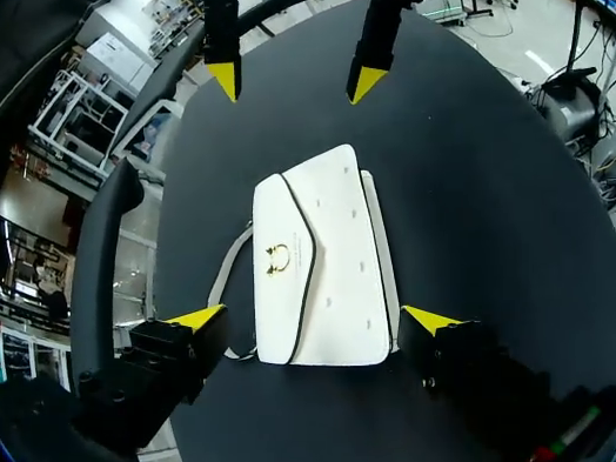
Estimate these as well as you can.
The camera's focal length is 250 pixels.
<question>Which is more close to camera, the spot at pixel (294, 178) or the spot at pixel (368, 27)?</question>
<answer>The spot at pixel (368, 27).</answer>
<question>Depth check: is the spot at pixel (455, 67) in front of the spot at pixel (201, 239) from the camera's point of view?</question>
<answer>Yes.</answer>
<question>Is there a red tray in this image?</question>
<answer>No.</answer>
